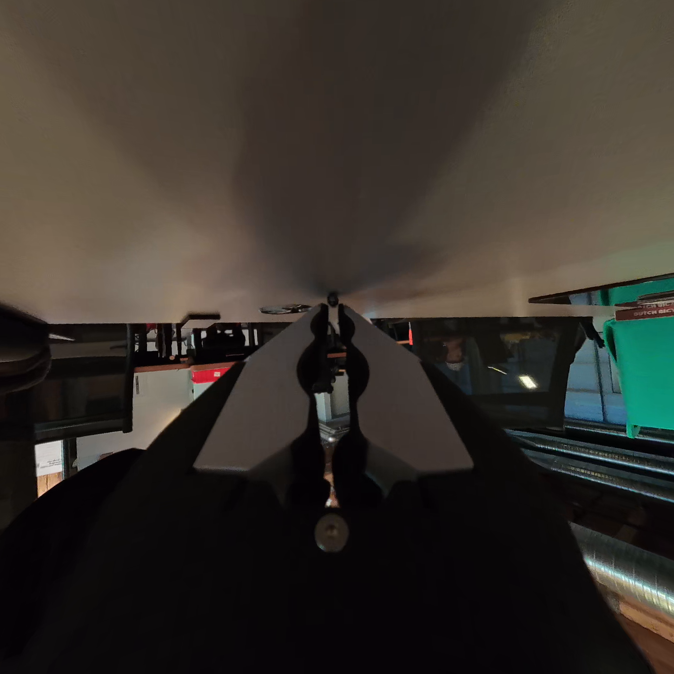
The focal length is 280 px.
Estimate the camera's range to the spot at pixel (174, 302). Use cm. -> 13.8 cm
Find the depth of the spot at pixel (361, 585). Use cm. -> 4.3 cm
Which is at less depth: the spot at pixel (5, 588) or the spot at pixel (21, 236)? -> The spot at pixel (21, 236)
